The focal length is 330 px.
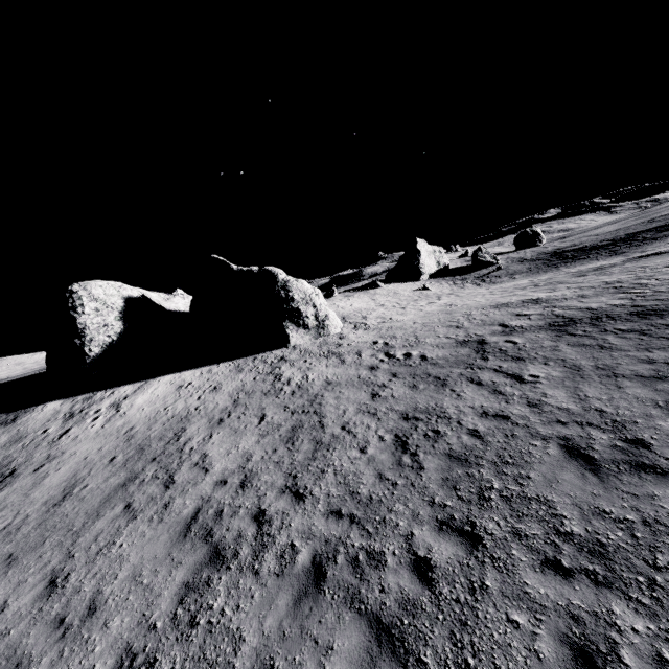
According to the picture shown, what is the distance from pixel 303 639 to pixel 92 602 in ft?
16.2

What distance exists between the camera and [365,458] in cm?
921

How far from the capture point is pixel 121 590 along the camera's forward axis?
23.0 ft

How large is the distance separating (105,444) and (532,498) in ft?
52.5

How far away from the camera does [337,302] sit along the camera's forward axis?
140 ft

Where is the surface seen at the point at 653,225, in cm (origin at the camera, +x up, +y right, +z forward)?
(1493, 4365, 4572)

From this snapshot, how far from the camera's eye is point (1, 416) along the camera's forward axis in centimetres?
1970

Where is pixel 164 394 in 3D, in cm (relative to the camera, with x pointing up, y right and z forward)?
(-340, -961, 1892)

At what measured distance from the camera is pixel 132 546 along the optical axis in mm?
8234

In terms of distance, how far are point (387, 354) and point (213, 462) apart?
975 centimetres

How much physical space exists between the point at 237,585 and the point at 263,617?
98cm

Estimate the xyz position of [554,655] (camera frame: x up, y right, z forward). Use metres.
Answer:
(-3.91, 2.67, 4.07)

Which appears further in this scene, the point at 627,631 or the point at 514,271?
the point at 514,271

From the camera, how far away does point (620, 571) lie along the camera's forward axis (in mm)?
4738

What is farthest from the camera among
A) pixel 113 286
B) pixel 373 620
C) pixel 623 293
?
pixel 113 286

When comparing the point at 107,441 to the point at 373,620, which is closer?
the point at 373,620

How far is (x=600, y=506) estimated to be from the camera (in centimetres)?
578

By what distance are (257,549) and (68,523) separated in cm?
681

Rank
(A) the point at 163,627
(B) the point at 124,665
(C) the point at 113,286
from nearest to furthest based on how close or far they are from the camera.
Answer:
1. (B) the point at 124,665
2. (A) the point at 163,627
3. (C) the point at 113,286

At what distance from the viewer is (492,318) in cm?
1914

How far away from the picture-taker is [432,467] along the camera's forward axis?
8023mm

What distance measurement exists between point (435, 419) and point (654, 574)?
571 cm

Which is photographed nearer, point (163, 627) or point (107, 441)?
point (163, 627)
